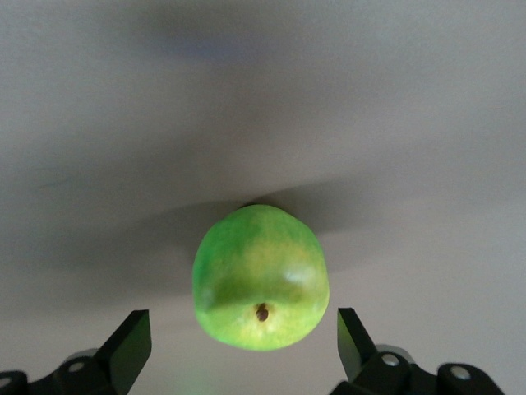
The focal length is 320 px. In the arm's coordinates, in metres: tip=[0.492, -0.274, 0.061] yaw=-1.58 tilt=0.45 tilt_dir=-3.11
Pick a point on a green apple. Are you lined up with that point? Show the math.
Green apple: pixel (260, 276)
Where the gripper would land: (244, 311)
Error right in the image ~ 0.009 m
Error up in the image ~ 0.020 m
Image right, in the arm's axes = (cos(yaw), sin(yaw)) = (cos(-1.58), sin(-1.58)) = (-0.009, -1.000)
Image up, in the arm's axes = (-sin(yaw), cos(yaw)) = (1.000, -0.009)
Move = error right * image right + error up * image up = 0.009 * (-0.009, -1.000) + 0.020 * (1.000, -0.009) = (0.020, -0.009) m
Goal = tip + move = (0.492, -0.274) + (0.020, -0.009) = (0.512, -0.283) m
Length of the move = sqrt(0.020**2 + (-0.009)**2) = 0.022 m
Lined up (within 0.02 m)? 0.022 >= 0.02, so no
